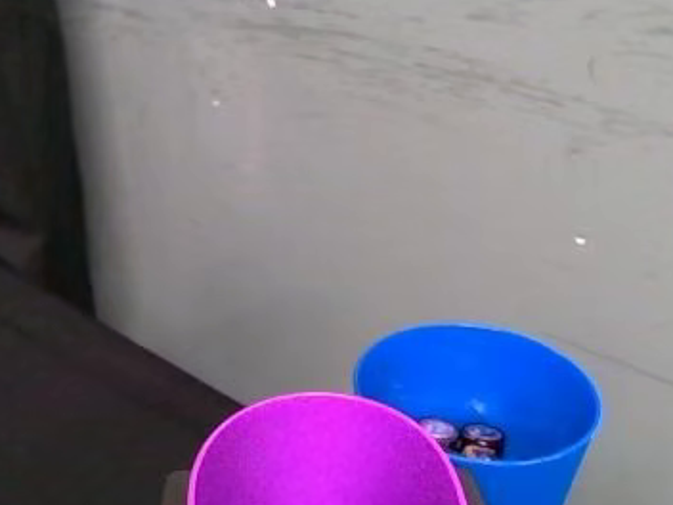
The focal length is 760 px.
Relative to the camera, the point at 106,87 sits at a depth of 35.5 in.
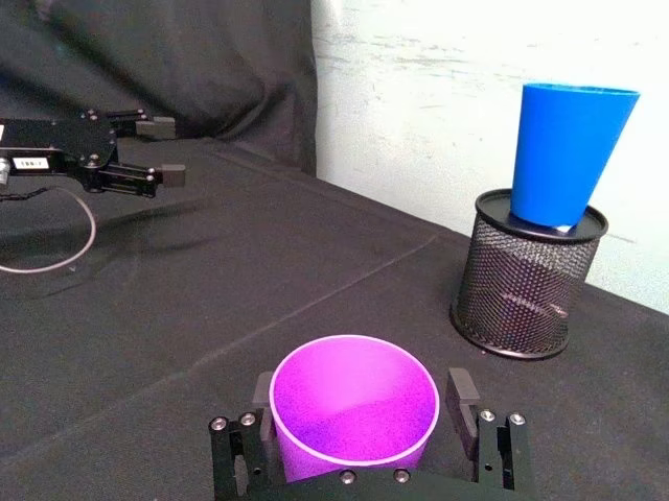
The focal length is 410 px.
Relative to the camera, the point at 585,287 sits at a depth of 14.9 in.
